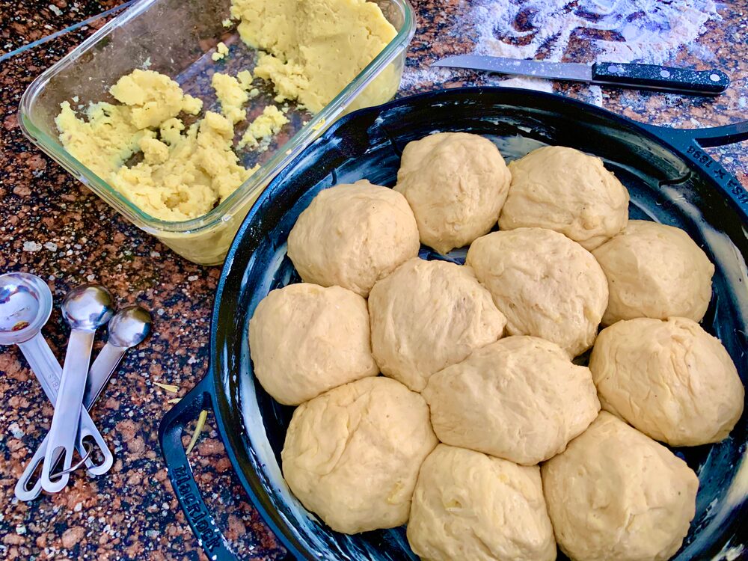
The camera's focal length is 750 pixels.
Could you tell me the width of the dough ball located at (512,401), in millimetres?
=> 82 mm
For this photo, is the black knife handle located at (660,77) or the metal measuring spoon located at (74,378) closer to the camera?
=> the metal measuring spoon
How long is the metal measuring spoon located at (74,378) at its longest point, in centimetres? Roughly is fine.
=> 12 cm
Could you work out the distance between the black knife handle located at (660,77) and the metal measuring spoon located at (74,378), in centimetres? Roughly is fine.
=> 42 cm
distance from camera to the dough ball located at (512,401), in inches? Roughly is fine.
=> 14 in
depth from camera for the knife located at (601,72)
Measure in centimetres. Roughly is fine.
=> 51 cm
